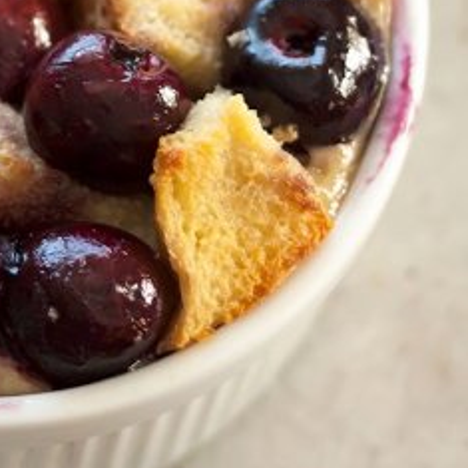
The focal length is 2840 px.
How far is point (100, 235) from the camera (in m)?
0.31
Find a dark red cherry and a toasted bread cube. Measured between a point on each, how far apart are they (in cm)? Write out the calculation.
Dark red cherry: pixel (76, 299), depth ≈ 30.9 cm
Toasted bread cube: pixel (230, 214), depth ≈ 31.5 cm
Offset in the image plane ≈ 1.9 cm
Depth offset = 31.5 − 30.9 = 0.6 cm
Total distance = √(offset in the image plane² + depth offset²) = √(1.9² + 0.6²) = 2.0 cm
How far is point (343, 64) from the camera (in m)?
0.32
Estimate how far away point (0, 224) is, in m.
0.32
